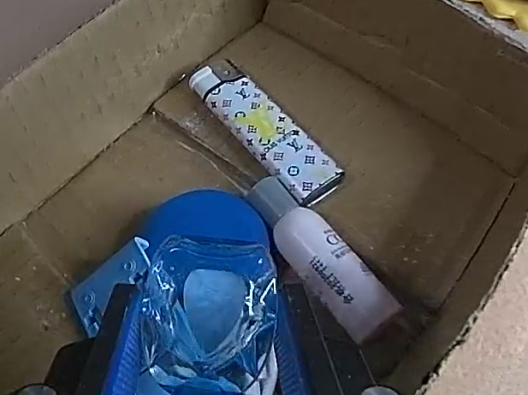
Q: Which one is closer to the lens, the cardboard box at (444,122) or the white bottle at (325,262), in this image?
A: The nearer one is the white bottle.
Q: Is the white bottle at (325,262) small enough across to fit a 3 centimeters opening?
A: yep
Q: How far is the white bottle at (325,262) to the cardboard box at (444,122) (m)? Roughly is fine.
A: Around 0.10 meters, point to point.
